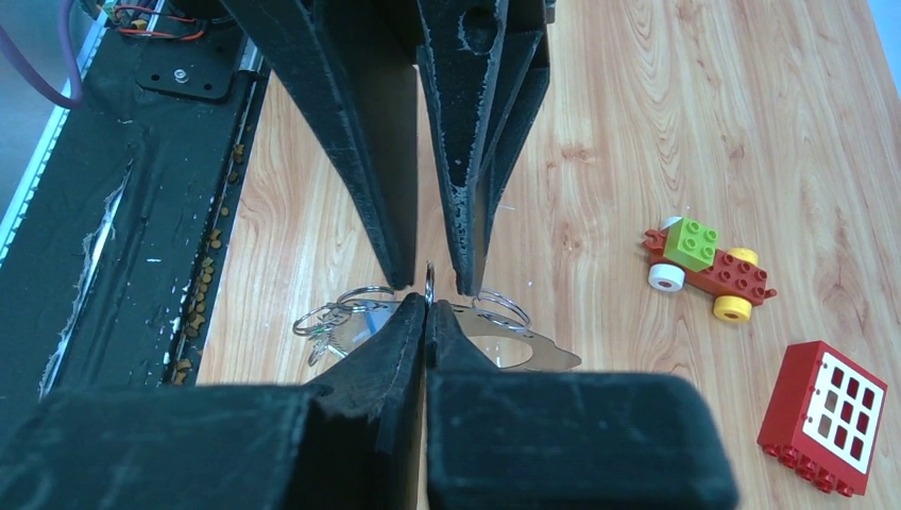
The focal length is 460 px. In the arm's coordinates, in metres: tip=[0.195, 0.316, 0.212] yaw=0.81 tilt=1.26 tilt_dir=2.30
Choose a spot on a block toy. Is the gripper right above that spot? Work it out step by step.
Block toy: pixel (823, 411)
Going straight down, the gripper lands at: (377, 373)
Offset right in the picture ≈ 0.340 m
Offset up in the picture ≈ -0.026 m
Picture right, in the arm's axes = (cos(yaw), sin(yaw)) = (cos(0.81), sin(0.81)) = (0.689, 0.724)
Picture up, in the arm's axes = (-sin(yaw), cos(yaw)) = (-0.724, 0.689)
Move = offset right * picture right + offset up * picture up = 0.340 * (0.689, 0.724) + (-0.026) * (-0.724, 0.689) = (0.253, 0.228) m
New position = tip + move = (0.195, 0.316) + (0.253, 0.228) = (0.448, 0.544) m
Length of the move = sqrt(0.253^2 + 0.228^2) = 0.341 m
Lined up (within 0.02 m)? 0.341 >= 0.02, so no
